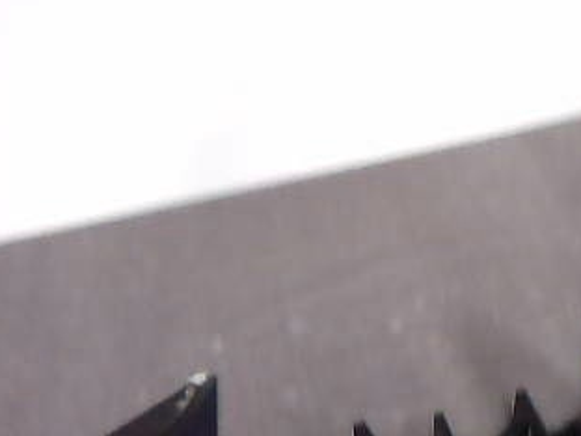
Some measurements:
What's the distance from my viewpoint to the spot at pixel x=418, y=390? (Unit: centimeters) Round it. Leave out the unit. 62
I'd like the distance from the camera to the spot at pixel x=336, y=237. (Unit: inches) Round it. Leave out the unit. 30
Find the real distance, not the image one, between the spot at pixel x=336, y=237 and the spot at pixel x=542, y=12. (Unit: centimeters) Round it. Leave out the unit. 29
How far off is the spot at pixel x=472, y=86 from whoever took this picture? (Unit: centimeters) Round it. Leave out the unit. 82
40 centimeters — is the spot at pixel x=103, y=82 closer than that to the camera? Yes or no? no
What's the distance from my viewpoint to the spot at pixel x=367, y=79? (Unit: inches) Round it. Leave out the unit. 31
